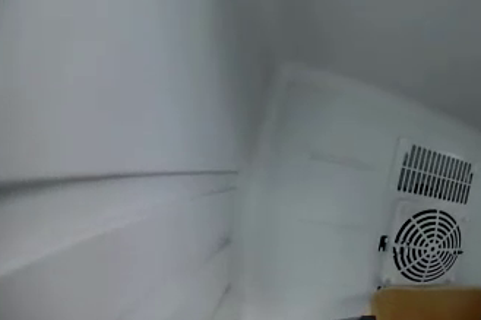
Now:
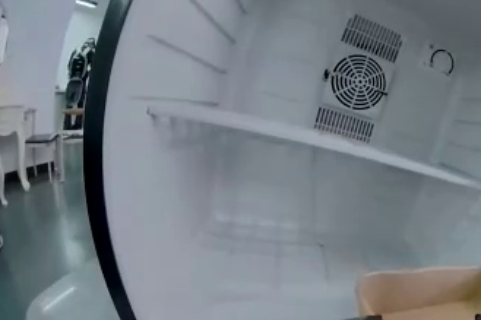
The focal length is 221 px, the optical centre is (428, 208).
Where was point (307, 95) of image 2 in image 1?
[361, 276]
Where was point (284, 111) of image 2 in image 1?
[331, 302]
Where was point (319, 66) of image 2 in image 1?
[372, 232]
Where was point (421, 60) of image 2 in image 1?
out of view
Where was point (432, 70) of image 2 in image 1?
out of view
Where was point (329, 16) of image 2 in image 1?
[376, 155]
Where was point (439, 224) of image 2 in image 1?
out of view
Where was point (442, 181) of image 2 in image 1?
out of view
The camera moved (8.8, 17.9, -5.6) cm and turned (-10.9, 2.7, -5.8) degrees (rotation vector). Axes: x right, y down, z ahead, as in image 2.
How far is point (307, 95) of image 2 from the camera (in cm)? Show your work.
In image 1: (361, 276)
Lens distortion: too large to triangulate
Depth by eye ≈ 26.9 cm
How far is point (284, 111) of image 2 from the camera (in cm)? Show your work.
In image 1: (331, 302)
Lens distortion: too large to triangulate
Depth by eye ≈ 26.2 cm
